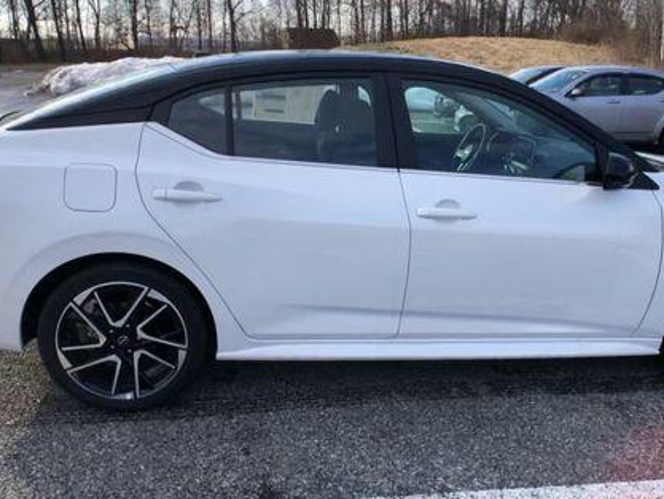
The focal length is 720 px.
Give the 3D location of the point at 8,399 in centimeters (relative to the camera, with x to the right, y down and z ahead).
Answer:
(-151, 70, 345)

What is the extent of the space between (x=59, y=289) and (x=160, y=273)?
43 centimetres

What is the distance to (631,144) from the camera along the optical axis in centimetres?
1297

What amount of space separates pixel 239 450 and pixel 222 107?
4.84 feet

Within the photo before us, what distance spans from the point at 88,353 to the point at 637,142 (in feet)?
39.2

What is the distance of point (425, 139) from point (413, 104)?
0.17 meters

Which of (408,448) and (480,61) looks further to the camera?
(480,61)

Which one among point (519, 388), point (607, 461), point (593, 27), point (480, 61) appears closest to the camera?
point (607, 461)

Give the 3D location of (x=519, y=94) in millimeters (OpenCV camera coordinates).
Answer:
(876, -720, 3294)

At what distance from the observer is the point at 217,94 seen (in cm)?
317

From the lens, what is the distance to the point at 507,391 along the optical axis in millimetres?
3554

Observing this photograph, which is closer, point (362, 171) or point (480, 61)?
point (362, 171)

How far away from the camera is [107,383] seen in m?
3.30

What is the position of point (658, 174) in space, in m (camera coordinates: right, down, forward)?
(1.61, -0.37, 3.45)

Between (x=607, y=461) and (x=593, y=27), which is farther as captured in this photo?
(x=593, y=27)

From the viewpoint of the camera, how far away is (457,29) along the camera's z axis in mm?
65341

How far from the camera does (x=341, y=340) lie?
3284 mm

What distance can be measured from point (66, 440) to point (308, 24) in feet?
218

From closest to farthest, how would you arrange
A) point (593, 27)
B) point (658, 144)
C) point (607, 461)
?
point (607, 461) < point (658, 144) < point (593, 27)

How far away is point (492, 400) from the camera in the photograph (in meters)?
3.45

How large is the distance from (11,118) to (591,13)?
5298 centimetres

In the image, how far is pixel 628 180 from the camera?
3223mm

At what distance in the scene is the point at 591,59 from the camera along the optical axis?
38358 millimetres
